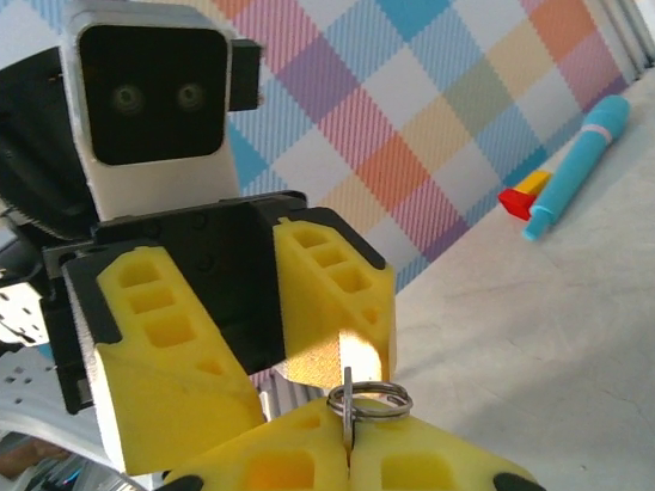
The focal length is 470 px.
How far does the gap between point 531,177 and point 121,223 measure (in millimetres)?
560

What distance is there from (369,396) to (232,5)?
0.639m

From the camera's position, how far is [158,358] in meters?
0.102

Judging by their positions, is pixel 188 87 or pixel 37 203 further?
pixel 37 203

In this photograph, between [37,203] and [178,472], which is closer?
[178,472]

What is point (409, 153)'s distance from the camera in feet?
2.324

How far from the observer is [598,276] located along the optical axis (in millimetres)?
442

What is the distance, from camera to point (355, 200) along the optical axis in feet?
2.329

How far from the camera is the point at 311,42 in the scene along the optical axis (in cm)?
64.1

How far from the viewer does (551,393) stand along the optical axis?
1.254 ft

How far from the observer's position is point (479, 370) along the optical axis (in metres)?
0.457

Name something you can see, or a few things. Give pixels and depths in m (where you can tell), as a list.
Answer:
- key (347,404): 0.079 m
- silver ring (369,398)

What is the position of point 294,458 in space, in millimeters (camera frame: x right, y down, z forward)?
(-5, 32, 71)

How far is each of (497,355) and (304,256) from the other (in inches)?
14.66

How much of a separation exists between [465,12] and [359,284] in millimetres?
665

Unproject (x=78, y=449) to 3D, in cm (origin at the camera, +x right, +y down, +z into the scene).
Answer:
(-21.1, 17.3, 39.9)

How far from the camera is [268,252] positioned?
165 mm

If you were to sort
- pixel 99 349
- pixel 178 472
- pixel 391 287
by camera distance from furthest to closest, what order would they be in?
pixel 391 287
pixel 99 349
pixel 178 472
